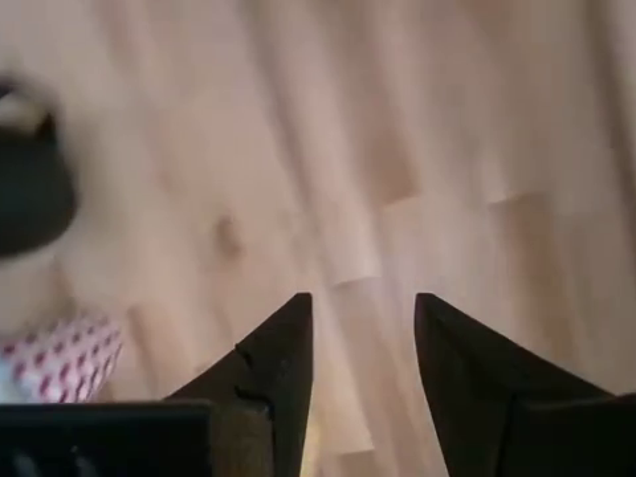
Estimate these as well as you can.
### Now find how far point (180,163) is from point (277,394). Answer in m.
Approximately 0.301 m

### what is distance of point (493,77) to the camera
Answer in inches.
Approximately 11.0 in

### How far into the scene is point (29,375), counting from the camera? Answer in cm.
Approximately 27.9 cm

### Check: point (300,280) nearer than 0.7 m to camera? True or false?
True

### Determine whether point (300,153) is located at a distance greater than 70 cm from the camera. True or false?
False

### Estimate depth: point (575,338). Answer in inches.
Approximately 11.9 in

